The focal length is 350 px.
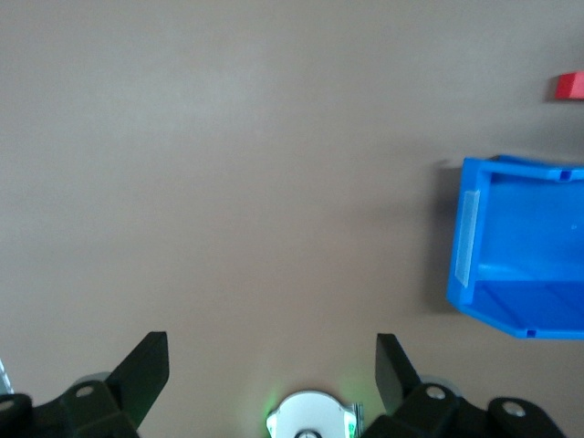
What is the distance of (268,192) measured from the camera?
0.607 m

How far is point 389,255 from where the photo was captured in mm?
625

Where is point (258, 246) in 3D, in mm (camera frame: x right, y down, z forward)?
(-65, 43, 636)

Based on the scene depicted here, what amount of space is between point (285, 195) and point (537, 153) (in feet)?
1.349

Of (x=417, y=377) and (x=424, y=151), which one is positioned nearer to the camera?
(x=417, y=377)

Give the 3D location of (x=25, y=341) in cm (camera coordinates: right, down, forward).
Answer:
(-56.2, 24.8, 73.1)

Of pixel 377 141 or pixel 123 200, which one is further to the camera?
pixel 123 200

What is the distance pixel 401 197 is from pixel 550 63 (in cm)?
28.8

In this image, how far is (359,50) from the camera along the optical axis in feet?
1.749

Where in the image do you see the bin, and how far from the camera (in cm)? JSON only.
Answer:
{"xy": [510, 319], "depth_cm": 52.3}

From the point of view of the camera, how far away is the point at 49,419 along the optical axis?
0.328 ft

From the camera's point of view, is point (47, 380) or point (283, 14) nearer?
point (283, 14)

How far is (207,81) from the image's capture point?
56.1 cm

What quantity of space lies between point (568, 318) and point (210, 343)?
2.008 feet

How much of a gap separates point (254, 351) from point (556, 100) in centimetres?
67.2

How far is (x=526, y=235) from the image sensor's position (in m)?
0.599

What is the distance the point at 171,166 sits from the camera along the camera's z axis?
1.984 ft

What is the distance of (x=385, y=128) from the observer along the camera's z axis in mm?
563

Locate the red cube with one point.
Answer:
(571, 87)
